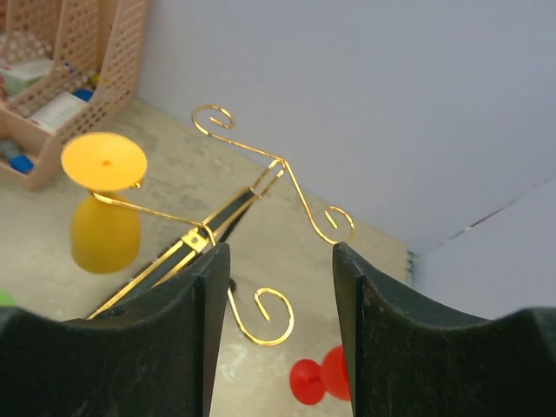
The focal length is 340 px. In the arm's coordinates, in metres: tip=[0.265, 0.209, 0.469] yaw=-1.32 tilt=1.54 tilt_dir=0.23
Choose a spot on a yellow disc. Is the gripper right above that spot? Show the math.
Yellow disc: pixel (102, 161)
Where the gripper would land: (151, 398)
Offset right in the image ≈ -0.117 m
Offset up in the image ≈ 0.167 m
Image right, in the arm's axes = (cos(yaw), sin(yaw)) = (cos(-1.32), sin(-1.32)) = (0.248, -0.969)
Image up, in the arm's axes = (-sin(yaw), cos(yaw)) = (0.969, 0.248)
Move = offset right × image right + offset up × image up = -0.117 × (0.248, -0.969) + 0.167 × (0.969, 0.248) = (0.133, 0.155) m
New position = tip + move = (0.265, 0.209) + (0.133, 0.155) = (0.398, 0.364) m
Length of the move = √(0.133² + 0.155²) = 0.204 m
Lined up (within 0.02 m)? 0.204 ≥ 0.02, so no
